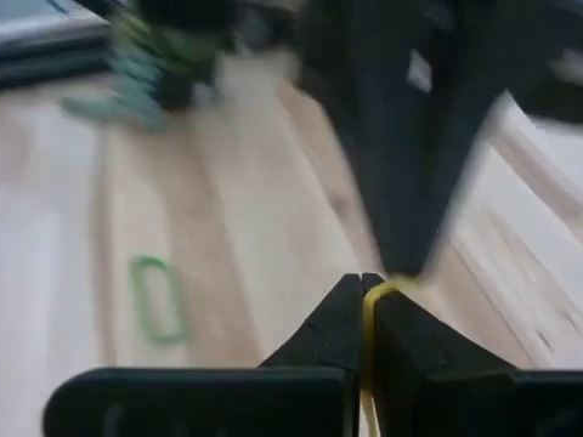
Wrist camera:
- Quick one: the spot at x=97, y=196 or the spot at x=35, y=362, which is farther out from the camera? Answer in a sentence.
- I'd go with the spot at x=97, y=196.
- Quick one: the spot at x=430, y=61 or the spot at x=560, y=162, which is farther out from the camera? Answer in a sentence.
- I'd go with the spot at x=560, y=162.
- Quick one: the spot at x=188, y=209 or the spot at x=328, y=272, which is farther out from the camera? Answer in a sentence.
- I'd go with the spot at x=188, y=209.
- What's the z-distance of the spot at x=536, y=182 from the camera? Answer in a sentence.
- I'd estimate 338 mm.
